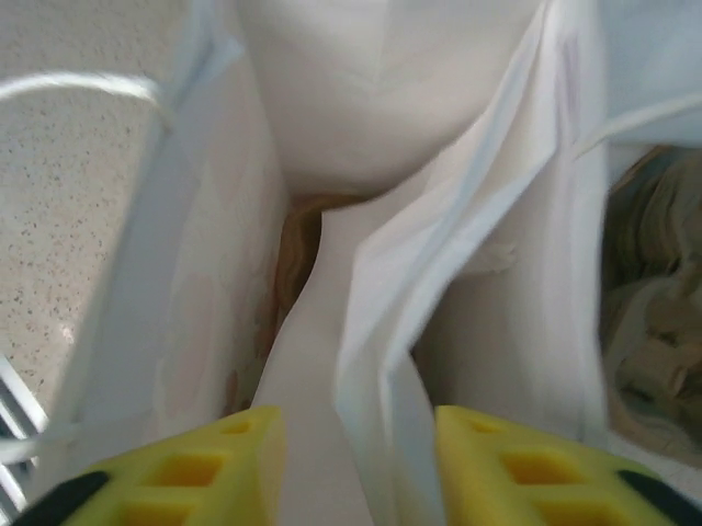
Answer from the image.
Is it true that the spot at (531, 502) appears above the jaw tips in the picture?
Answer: No.
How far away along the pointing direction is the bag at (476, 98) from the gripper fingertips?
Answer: 12.5 cm.
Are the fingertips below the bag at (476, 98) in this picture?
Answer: Yes.
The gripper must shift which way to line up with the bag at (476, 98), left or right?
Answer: Right.
